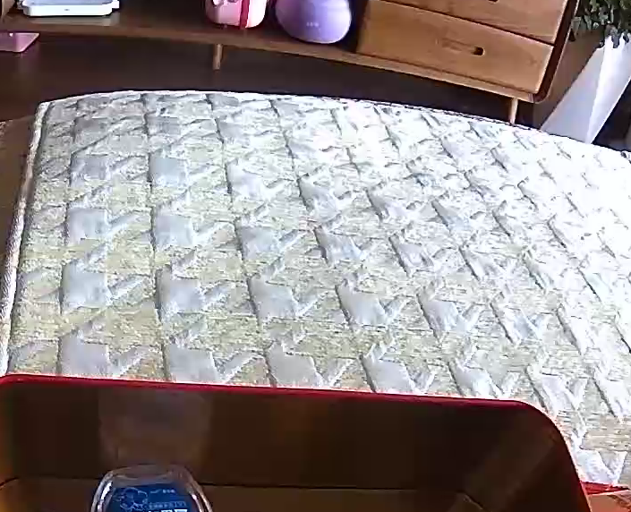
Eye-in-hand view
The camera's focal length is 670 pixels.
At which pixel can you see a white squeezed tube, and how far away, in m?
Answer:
I don't see the white squeezed tube anywhere in the frame.
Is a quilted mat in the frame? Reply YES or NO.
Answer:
YES
